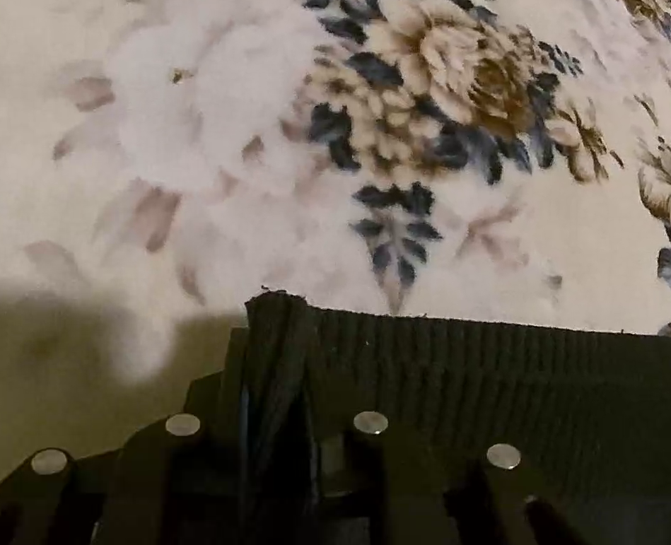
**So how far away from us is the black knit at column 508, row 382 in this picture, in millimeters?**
~132 millimeters

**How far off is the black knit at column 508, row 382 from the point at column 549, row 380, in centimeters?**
~1.8 centimeters

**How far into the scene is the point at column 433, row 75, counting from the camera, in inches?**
~7.8 inches

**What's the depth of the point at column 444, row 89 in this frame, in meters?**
~0.198 meters

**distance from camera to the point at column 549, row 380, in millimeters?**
~136 millimeters

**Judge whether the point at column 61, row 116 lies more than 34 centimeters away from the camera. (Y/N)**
N

